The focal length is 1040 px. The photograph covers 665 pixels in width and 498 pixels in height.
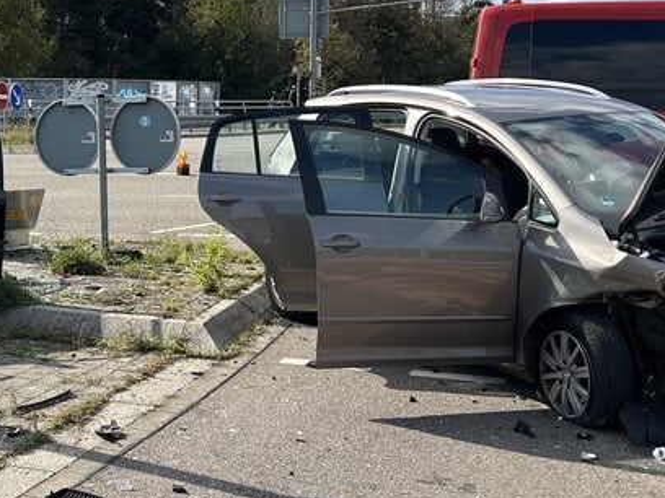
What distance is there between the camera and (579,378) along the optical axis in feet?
18.7

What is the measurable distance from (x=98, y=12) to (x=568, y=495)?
74215 mm

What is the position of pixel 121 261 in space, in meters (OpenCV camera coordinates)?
(-1.94, 0.12, 9.46)

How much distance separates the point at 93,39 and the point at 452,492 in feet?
243

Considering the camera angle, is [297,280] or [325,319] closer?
[325,319]

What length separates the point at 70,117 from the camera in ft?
30.0

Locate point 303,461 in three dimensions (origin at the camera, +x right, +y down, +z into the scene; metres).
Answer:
(-0.15, 1.02, 5.13)

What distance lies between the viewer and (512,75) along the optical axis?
10.2 meters

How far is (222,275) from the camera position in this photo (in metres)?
8.86

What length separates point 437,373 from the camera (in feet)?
22.3

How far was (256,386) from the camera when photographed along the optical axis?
20.9 ft

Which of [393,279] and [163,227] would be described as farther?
[163,227]

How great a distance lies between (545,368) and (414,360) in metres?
0.72

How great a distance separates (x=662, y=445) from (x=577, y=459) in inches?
18.7

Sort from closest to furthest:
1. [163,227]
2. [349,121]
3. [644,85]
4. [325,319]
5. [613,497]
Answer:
[613,497] → [325,319] → [349,121] → [644,85] → [163,227]

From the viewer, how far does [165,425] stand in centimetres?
556

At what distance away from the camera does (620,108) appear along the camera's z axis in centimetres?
707

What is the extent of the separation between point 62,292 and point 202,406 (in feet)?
8.98

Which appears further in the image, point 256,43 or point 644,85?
point 256,43

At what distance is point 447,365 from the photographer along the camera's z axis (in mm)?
6056

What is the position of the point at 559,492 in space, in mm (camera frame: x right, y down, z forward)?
(987, 1070, 4857)

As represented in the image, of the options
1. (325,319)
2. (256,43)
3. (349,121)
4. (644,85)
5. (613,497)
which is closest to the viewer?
(613,497)

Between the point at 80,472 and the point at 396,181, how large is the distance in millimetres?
2479
